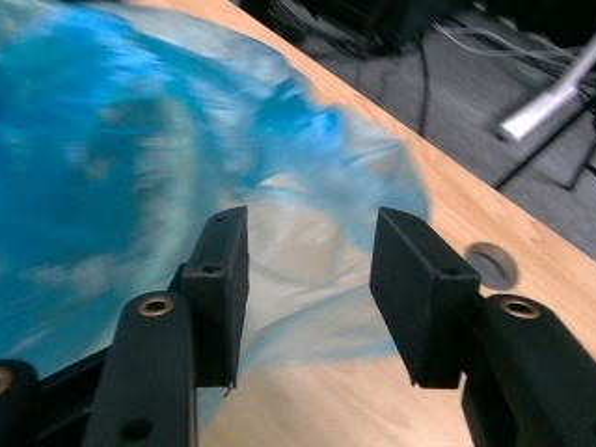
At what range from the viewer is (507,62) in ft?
5.727

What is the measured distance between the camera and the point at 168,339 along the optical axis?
61 millimetres

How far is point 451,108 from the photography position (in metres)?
1.505

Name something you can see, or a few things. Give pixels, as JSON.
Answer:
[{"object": "bag", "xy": [64, 159]}]

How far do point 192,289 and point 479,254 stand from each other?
1.174 ft

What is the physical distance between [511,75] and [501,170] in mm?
576

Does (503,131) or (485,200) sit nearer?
(485,200)

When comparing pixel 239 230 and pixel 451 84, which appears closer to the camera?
pixel 239 230

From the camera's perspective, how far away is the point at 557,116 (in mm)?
1564

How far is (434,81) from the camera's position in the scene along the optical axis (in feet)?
5.223

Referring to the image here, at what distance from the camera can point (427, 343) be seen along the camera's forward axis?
0.250ft

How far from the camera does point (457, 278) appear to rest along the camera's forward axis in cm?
7.3

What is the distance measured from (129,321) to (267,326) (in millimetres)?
251

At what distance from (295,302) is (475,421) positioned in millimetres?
256

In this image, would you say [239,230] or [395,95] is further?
[395,95]

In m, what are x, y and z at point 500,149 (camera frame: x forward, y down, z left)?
(1.413, -0.249, -0.681)

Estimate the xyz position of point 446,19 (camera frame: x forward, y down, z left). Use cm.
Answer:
(182.5, -90.2, -65.1)

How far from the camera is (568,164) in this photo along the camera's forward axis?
1.421m
